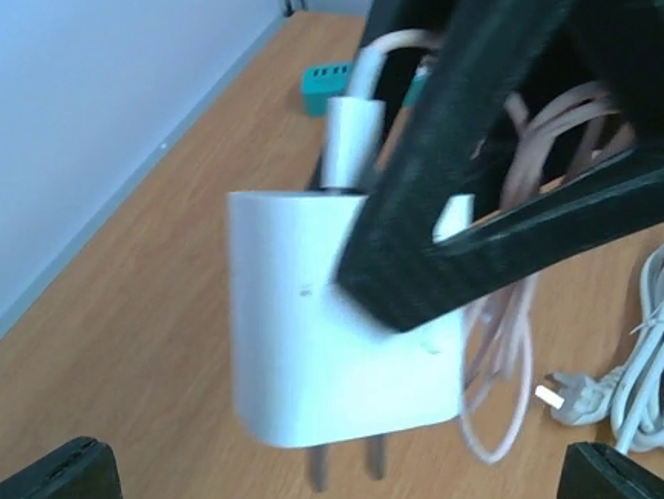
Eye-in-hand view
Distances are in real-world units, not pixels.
Going straight from the spot at pixel [552, 57] to the spot at pixel [335, 208] covers 7.5 cm.
Comparing the spot at pixel [335, 208] and the spot at pixel [552, 57], the smaller distance from the camera belongs to the spot at pixel [335, 208].
From the camera, the spot at pixel [632, 446] is more distant than the spot at pixel [289, 243] by 26.5 cm.
Measured from the camera, the closer of the spot at pixel [327, 71] and the spot at pixel [657, 148] is the spot at pixel [657, 148].
Seen from the camera, the spot at pixel [69, 376] lies at a depth of 48.7 cm.
The distance separating the spot at pixel [69, 376] and the spot at pixel [657, 148] is roughly 48.5 cm.
